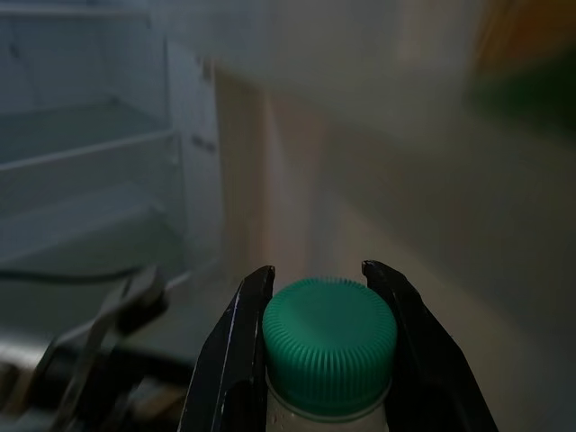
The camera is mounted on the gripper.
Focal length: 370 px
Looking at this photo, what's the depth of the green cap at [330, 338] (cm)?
Approximately 6.6 cm

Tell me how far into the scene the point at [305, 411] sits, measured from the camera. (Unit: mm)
Approximately 70 mm

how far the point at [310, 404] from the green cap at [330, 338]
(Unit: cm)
Approximately 1.3 cm

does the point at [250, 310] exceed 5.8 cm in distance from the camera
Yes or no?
Yes

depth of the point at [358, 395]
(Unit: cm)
Approximately 6.5 cm

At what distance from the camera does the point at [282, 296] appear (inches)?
Approximately 3.1 in

